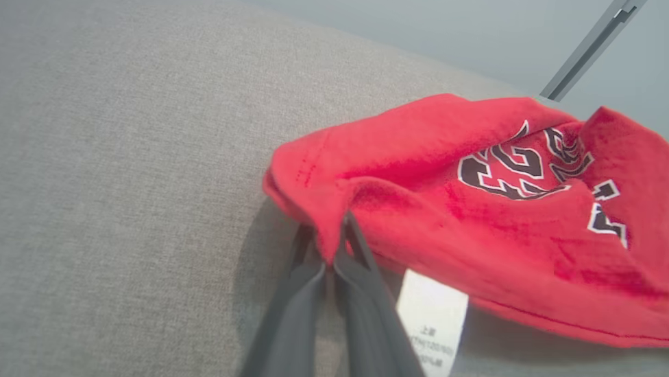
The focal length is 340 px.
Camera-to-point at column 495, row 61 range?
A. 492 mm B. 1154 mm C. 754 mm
C
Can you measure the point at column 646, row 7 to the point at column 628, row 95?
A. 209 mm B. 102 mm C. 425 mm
A
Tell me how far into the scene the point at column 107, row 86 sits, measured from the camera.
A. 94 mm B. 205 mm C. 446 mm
B
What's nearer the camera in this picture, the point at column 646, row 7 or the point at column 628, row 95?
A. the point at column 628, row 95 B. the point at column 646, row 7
B
